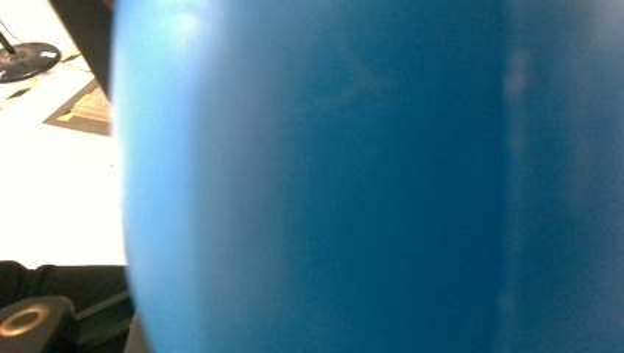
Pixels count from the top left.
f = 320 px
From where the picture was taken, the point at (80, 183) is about 39 inches away.
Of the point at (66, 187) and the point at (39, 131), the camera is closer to the point at (66, 187).
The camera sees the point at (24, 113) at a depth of 47 inches.
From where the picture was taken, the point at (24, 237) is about 33 inches away.
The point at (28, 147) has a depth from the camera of 43 inches.
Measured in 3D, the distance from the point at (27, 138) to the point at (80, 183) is 13 inches.
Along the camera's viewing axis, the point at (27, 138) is 44 inches out.
